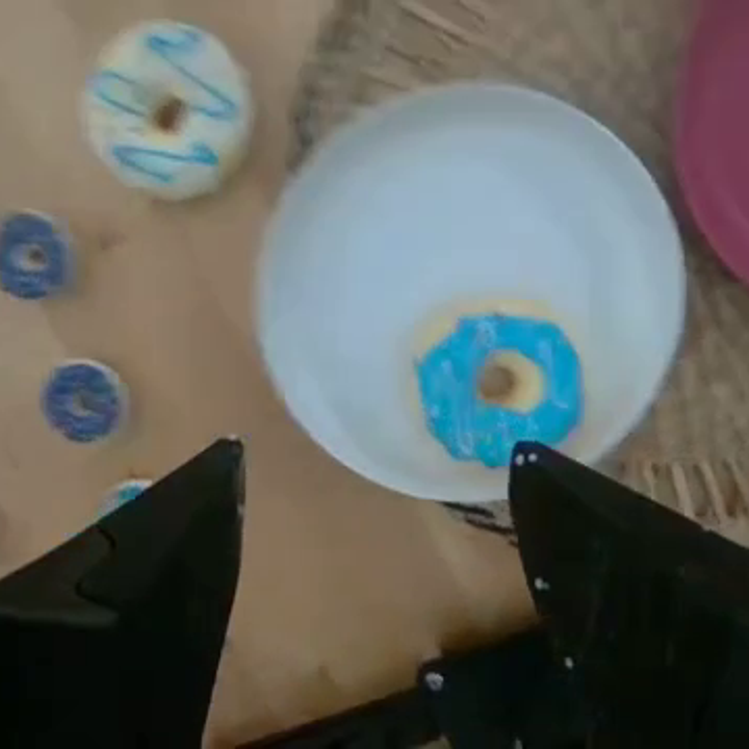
Operator: Would the blue-iced donut survive a crop that discards everything to the left of the gripper?
Robot: yes
Operator: In standard image coordinates, is the x value of the blue-iced donut greater than half the image width?
Robot: yes
